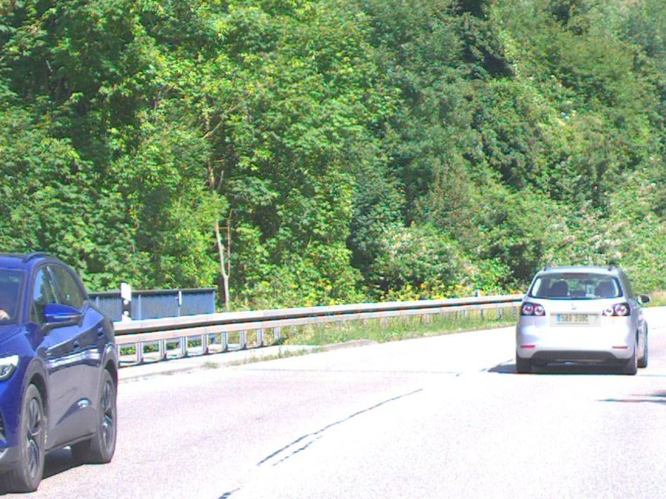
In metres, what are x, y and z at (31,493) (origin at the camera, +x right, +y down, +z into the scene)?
(-1.91, 1.53, 17.11)

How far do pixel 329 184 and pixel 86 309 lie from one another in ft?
133

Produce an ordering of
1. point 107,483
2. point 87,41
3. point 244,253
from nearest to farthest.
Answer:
point 107,483
point 87,41
point 244,253

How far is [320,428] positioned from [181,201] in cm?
2343

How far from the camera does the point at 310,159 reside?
2370 inches

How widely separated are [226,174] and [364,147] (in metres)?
12.1

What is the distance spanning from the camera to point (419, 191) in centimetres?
7490

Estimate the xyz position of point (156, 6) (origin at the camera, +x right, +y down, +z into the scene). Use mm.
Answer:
(-2758, -3784, 42557)

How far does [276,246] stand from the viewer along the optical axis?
57.6 m

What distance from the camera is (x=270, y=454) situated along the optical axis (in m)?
20.6

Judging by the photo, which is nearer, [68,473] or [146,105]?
[68,473]

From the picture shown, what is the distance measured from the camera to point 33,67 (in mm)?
45295

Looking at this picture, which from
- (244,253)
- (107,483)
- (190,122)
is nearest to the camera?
(107,483)

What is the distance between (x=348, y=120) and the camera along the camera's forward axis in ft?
203

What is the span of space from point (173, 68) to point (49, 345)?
27.0 metres

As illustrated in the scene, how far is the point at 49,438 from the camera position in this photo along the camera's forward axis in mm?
18396

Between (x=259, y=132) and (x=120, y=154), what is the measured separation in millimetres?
12917

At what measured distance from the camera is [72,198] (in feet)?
143

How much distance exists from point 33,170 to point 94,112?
4.22m

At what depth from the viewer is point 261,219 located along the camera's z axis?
188 feet

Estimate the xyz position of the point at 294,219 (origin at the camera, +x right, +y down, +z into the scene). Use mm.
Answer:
(-824, -655, 58983)
